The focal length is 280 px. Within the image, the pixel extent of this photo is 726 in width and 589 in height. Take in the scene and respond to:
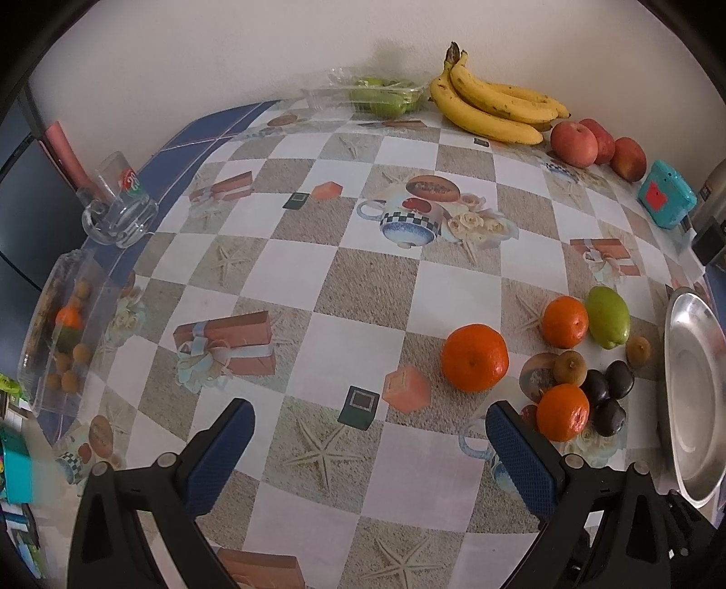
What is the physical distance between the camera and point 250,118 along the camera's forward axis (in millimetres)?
381

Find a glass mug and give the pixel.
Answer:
(119, 209)

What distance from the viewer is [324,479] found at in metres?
0.149

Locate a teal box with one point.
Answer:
[666, 194]

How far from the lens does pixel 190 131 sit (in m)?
0.414

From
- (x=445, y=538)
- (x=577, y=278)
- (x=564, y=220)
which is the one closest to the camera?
(x=445, y=538)

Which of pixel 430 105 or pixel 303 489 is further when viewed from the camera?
pixel 430 105

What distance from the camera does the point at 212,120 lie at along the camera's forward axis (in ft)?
1.380

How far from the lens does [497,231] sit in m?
0.221

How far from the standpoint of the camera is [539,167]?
0.262m

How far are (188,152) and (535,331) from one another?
0.566 m

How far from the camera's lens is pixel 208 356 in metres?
0.188

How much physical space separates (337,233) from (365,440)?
0.543ft

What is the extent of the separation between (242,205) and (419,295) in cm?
21.0

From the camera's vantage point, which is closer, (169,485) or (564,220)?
(169,485)

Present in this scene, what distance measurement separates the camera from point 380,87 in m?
0.277

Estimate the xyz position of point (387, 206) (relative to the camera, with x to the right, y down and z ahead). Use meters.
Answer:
(0.018, -0.103, 0.240)

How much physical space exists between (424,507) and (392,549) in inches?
1.36

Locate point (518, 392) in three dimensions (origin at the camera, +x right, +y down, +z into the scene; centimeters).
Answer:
(10.1, 4.9, 16.3)
